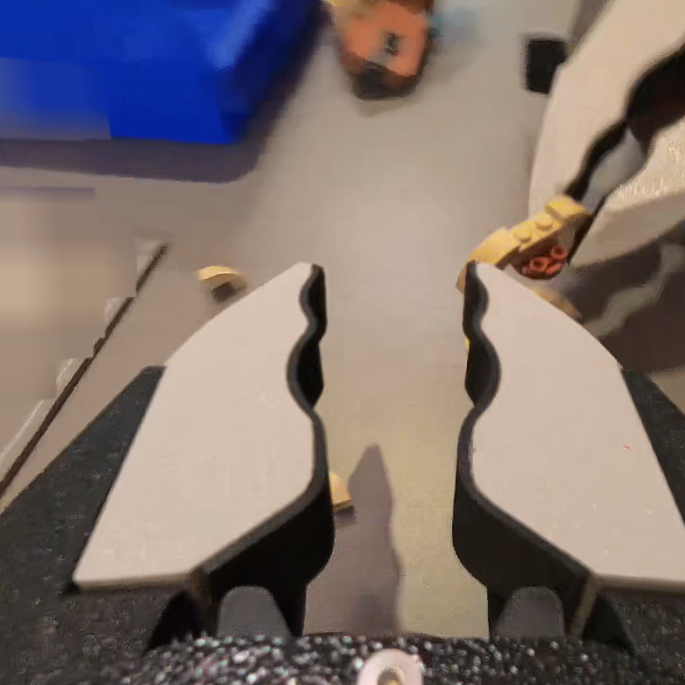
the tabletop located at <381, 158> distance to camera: 28.2 centimeters
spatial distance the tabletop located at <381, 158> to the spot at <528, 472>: 23.9 centimeters
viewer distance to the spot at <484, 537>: 7.0 centimeters
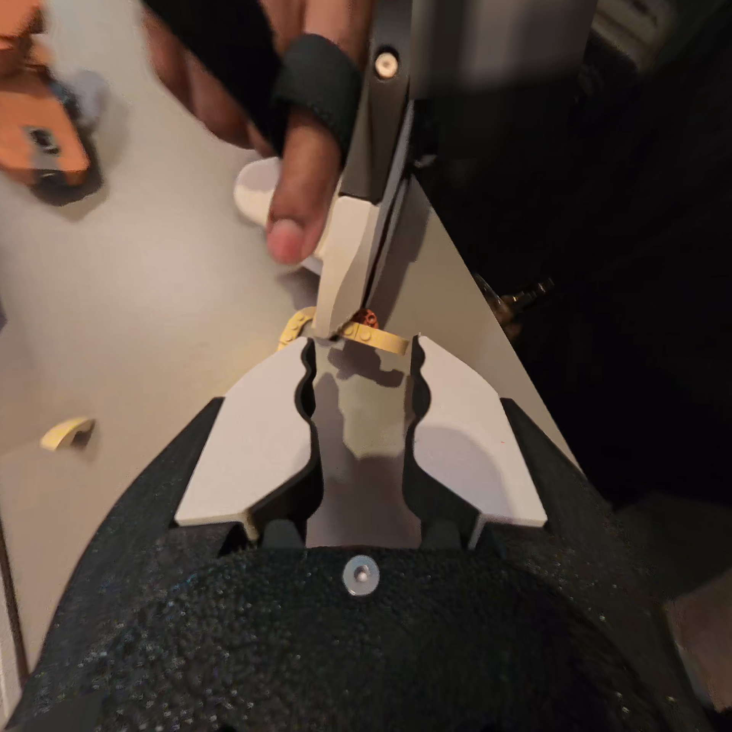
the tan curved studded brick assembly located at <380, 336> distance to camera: 13.7 centimeters
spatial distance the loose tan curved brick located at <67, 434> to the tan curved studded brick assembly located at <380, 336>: 16.3 centimeters
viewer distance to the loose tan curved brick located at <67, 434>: 15.4 centimeters
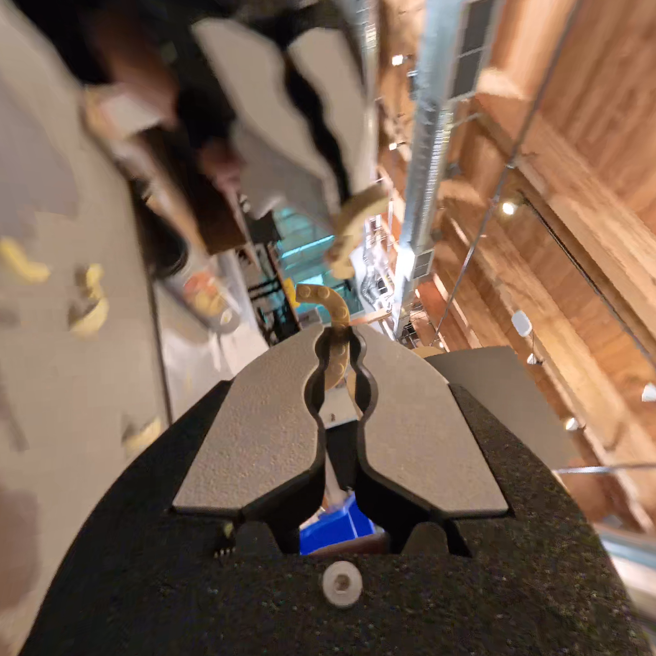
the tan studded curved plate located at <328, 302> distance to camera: 14.5 centimeters
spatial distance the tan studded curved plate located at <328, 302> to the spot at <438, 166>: 394.4 centimeters
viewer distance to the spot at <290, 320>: 495.8 centimeters
